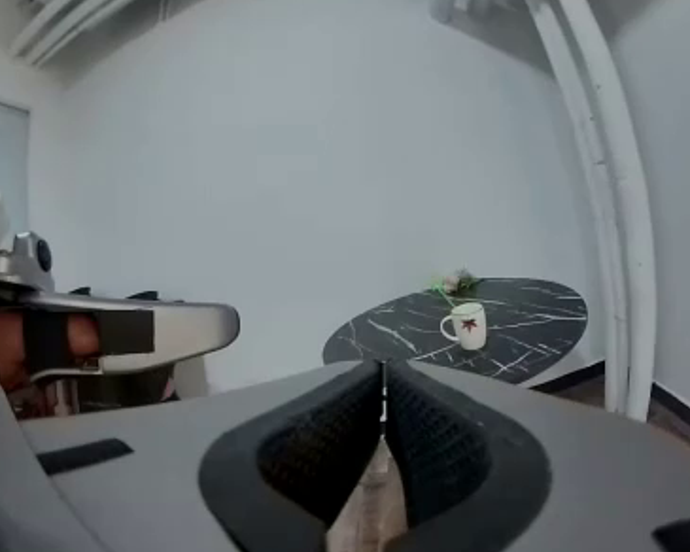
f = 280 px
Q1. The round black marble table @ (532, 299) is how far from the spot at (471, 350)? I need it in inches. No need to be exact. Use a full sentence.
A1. The round black marble table @ (532, 299) lies at a distance from the spot at (471, 350) of about 14 in.

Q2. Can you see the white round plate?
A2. No.

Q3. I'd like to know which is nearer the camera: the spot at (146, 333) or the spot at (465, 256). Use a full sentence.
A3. Between the spot at (146, 333) and the spot at (465, 256), the one more in the foreground is the spot at (146, 333).

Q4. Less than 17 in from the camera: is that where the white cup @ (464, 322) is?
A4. No.

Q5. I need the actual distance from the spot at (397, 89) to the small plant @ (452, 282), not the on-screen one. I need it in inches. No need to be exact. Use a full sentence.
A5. The segment joining the spot at (397, 89) and the small plant @ (452, 282) has a length of 38 in.

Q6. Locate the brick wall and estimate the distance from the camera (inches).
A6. I don't see the brick wall anywhere in the frame.

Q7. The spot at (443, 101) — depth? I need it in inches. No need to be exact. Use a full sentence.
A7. Seen from the camera, the spot at (443, 101) lies at a depth of 46 in.

